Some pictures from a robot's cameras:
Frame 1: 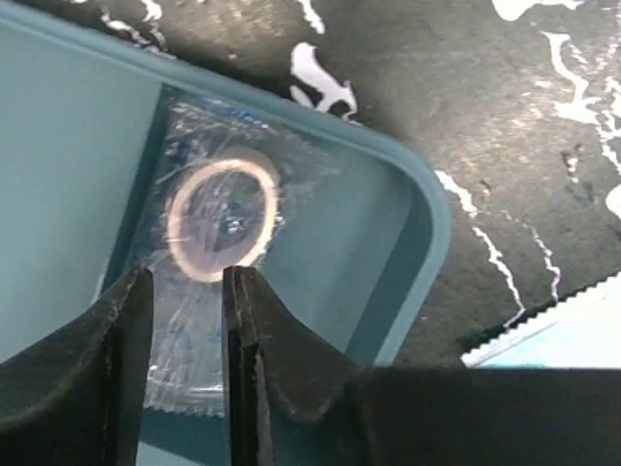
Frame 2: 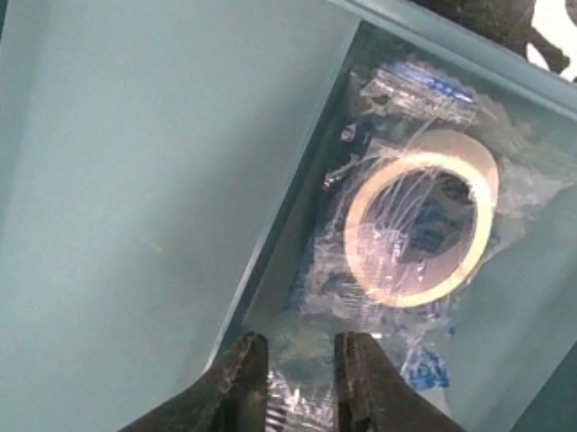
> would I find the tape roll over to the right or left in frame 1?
left
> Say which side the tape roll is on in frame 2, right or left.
right
